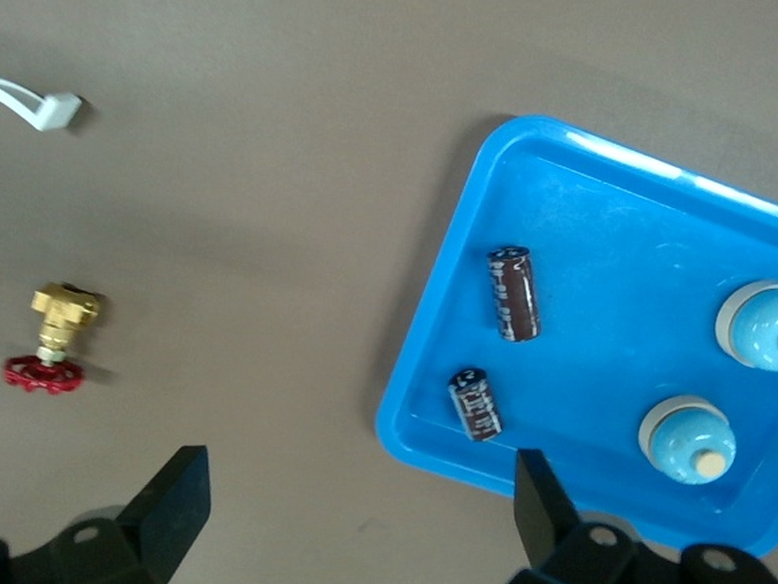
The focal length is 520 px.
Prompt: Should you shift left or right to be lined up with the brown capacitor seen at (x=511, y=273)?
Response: Aligning the TCP with the brown capacitor seen at (x=511, y=273) requires a shift to the right.

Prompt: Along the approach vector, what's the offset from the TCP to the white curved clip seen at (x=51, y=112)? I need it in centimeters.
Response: Measured along the approach axis, the fingertips are short of the white curved clip seen at (x=51, y=112) by 17.8cm.

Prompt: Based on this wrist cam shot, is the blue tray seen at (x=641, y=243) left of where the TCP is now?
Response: No.

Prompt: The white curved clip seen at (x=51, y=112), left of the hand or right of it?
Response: In the photo, the white curved clip seen at (x=51, y=112) is found to the left of the gripper.

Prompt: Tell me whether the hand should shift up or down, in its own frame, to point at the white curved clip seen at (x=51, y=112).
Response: For pointing at the white curved clip seen at (x=51, y=112), the required vertical shift in the tool frame is up.

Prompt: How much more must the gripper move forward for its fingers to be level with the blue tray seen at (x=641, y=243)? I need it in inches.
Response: Projected onto the approach axis, the distance from the fingertips to the blue tray seen at (x=641, y=243) comes to 8.3in.

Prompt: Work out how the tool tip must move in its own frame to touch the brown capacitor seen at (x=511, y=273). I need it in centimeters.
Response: Measured from the fingertips in the gripper's frame, the brown capacitor seen at (x=511, y=273) lies 8.8cm to the right, 5.0cm up and 18.6cm forward.

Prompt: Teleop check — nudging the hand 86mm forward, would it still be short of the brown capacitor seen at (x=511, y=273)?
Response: Yes.

